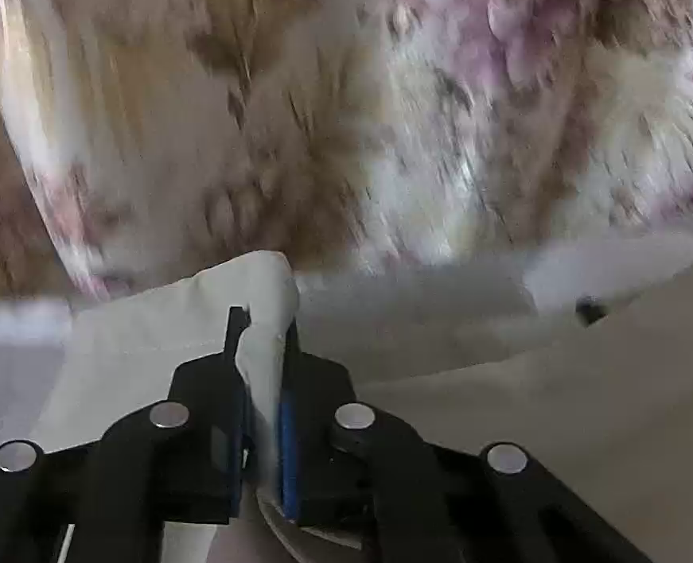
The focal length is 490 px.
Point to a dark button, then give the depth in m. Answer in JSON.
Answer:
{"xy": [587, 306], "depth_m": 0.270}

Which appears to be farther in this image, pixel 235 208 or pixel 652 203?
pixel 652 203

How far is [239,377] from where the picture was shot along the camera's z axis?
3.85 inches

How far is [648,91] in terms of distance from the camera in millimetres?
354

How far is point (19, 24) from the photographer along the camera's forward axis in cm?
14.7

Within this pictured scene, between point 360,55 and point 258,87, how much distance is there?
0.256 ft

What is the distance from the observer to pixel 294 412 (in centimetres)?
8.9

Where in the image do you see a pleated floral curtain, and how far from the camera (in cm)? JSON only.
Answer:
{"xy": [336, 48], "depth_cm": 30.0}

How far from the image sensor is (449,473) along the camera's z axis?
0.261 feet

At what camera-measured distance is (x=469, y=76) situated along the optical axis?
278mm

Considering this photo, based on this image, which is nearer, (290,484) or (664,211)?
(290,484)

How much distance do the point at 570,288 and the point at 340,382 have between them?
228 millimetres

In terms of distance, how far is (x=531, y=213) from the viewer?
377 mm

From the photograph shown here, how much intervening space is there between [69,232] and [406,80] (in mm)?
233

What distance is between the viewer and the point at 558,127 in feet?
1.068

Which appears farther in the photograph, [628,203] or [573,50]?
[628,203]

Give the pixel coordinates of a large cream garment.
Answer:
(575,445)

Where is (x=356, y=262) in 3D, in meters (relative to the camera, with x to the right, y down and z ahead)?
(0.009, -0.018, 0.446)

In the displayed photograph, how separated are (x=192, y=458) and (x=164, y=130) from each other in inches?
7.60

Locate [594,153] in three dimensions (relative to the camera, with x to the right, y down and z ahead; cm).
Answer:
(24.6, -11.1, 42.2)
